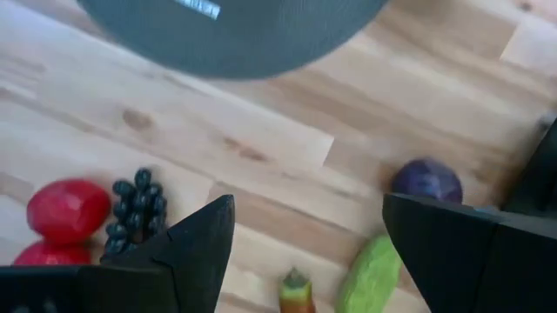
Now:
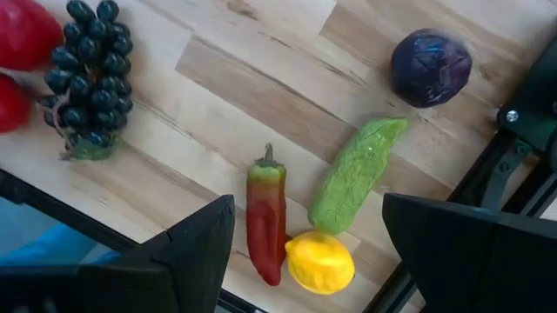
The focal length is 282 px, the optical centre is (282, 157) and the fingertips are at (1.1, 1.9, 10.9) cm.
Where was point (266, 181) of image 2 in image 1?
[296, 302]
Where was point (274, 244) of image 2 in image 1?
out of view
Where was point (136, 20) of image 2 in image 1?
[166, 174]
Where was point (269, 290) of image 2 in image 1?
out of view
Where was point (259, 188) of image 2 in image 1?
[291, 308]
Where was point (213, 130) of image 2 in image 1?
[242, 253]
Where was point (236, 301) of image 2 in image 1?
out of view
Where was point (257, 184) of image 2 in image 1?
[288, 305]
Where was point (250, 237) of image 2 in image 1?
out of view
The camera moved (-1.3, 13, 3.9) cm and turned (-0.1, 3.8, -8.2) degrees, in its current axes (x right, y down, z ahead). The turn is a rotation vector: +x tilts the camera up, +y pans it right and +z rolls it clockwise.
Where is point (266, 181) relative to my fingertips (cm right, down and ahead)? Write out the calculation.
Same point in image 1: (296, 302)
Lens distortion: small
With the camera's turn undone = (296, 302) rotated by (0.1, -3.8, 8.2) degrees = (257, 301)
Parallax in y = 301 - 181 = 120 px
Pixels from centre = 301 - 157 = 144 px
Depth = (focal length · move down - pixels from centre · move ahead) / parallax = (282 · 13 - 144 · 3.9) / 120 = (3666 - 561.6) / 120 = 3104.4 / 120 = 25.9 cm
Right of the camera = (x - centre x) · depth / focal length = (266 - 282) · 25.9 / 282 = -1.5 cm
Down from the camera = (y - centre y) · depth / focal length = (181 - 157) · 25.9 / 282 = 2.2 cm
Offset = (right, down, depth) - fingertips = (-1.5, 2.2, 25.9) - (1.1, 1.9, 10.9) = (-2.6, 0.3, 15.0) cm
Between the fingers? no
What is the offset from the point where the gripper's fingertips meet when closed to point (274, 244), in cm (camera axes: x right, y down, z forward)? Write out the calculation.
Same point in image 1: out of view, so can't triangulate
Depth by eye ≈ 27.3 cm
Right of the camera = (x - centre x) · depth / focal length = (274 - 282) · 27.3 / 282 = -0.8 cm
Down from the camera = (y - centre y) · depth / focal length = (244 - 157) · 27.3 / 282 = 8.4 cm
Offset = (right, down, depth) - fingertips = (-0.8, 8.4, 27.3) - (1.1, 1.9, 10.9) = (-1.9, 6.5, 16.4) cm
Between the fingers? no
